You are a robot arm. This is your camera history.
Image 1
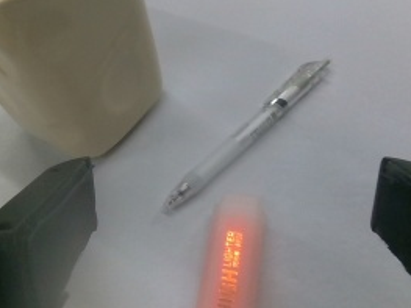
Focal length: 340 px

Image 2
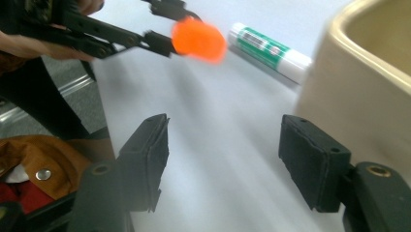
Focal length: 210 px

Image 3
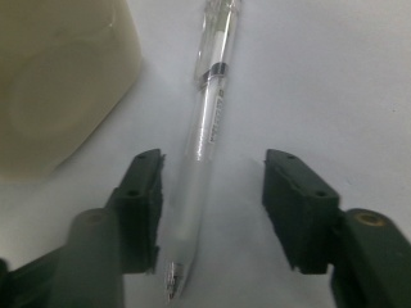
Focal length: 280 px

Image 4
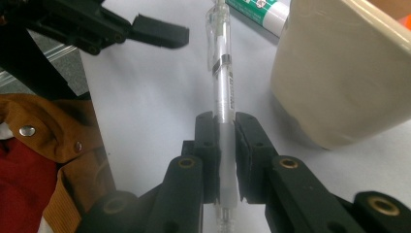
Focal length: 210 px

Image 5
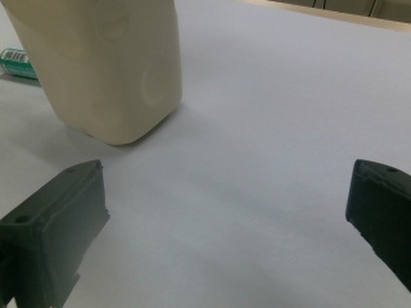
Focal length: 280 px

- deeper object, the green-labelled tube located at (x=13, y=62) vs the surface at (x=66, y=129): the green-labelled tube located at (x=13, y=62)
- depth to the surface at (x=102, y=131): 18 cm
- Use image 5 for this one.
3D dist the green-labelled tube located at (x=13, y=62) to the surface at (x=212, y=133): 21 cm
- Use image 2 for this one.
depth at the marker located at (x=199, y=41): 14 cm
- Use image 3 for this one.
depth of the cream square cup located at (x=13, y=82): 6 cm
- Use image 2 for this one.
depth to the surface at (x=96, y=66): 28 cm
